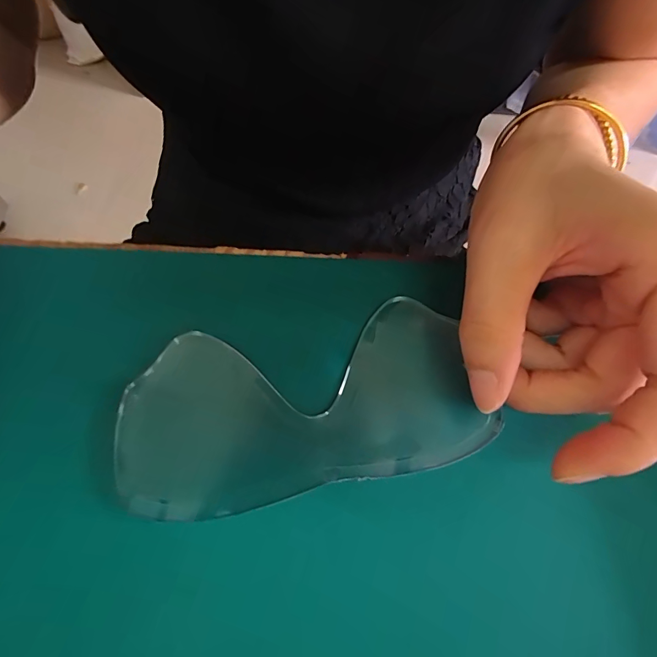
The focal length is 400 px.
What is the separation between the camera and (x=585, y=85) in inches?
9.24

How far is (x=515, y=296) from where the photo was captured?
0.13 m

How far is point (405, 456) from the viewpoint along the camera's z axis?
0.462 ft

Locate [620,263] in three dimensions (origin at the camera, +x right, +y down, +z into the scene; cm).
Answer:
(8.3, -1.9, 11.2)

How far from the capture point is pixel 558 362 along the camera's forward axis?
14.5cm

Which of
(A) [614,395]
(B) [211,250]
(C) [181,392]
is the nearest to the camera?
(A) [614,395]

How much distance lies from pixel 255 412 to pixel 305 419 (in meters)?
0.02

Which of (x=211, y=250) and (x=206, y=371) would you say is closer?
(x=206, y=371)

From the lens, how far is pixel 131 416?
0.14m

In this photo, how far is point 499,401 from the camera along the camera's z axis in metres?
0.13

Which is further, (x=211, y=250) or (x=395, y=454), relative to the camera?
(x=211, y=250)

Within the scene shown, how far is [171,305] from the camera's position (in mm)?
177

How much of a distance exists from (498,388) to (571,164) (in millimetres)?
83

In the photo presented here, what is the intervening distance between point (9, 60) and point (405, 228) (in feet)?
0.92

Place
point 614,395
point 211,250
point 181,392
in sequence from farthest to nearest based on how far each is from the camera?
point 211,250
point 181,392
point 614,395

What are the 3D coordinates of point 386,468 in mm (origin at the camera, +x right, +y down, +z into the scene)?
(20, 48, 139)

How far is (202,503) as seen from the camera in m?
0.13

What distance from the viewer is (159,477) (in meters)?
0.14

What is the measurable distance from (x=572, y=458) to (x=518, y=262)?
0.200 ft

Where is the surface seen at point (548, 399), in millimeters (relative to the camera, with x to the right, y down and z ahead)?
(74, 24, 135)

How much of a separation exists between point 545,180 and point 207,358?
139 mm

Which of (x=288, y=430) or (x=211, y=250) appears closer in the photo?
(x=288, y=430)
